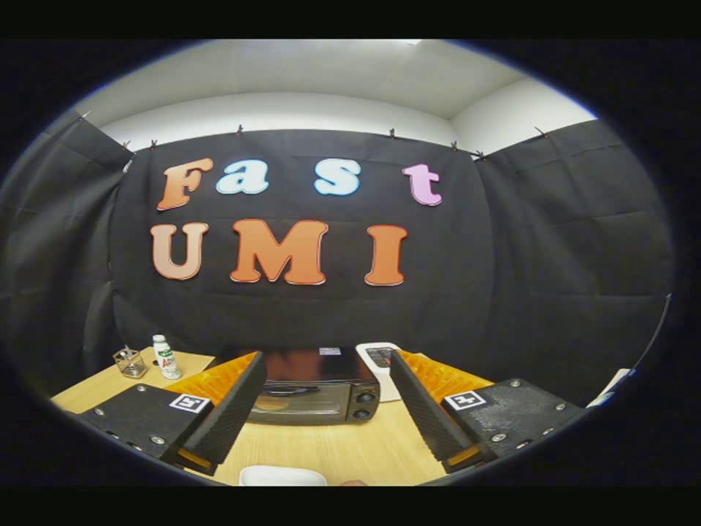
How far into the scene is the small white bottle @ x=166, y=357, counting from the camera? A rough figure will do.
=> 48cm
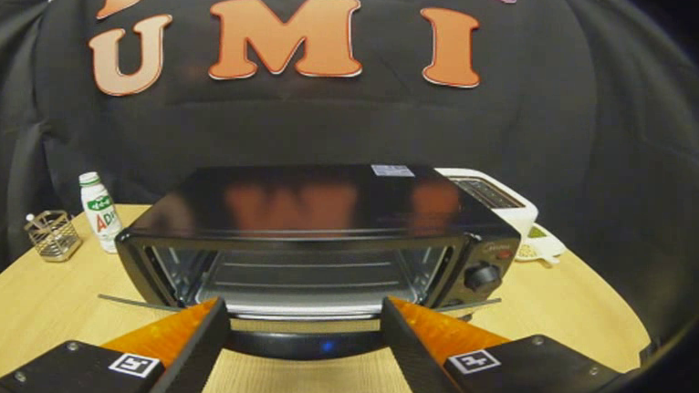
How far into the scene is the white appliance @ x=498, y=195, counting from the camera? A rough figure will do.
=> 45cm
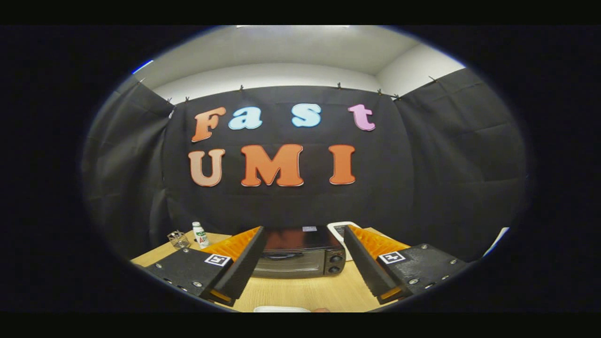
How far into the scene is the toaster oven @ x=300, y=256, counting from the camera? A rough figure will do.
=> 37cm
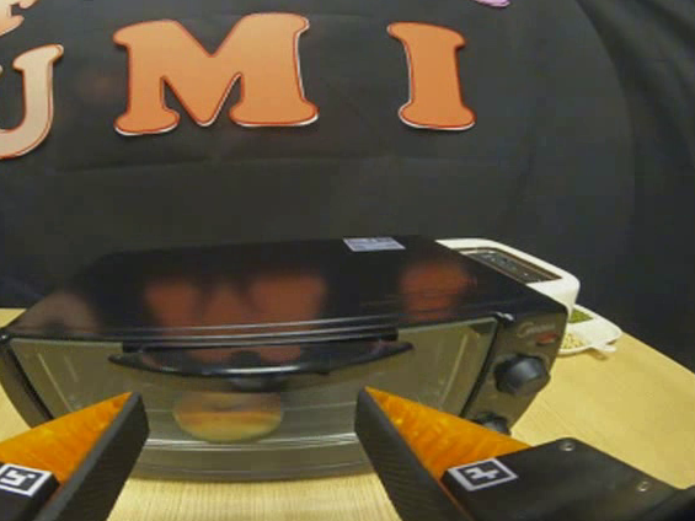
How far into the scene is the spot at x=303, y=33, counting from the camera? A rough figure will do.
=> 62cm
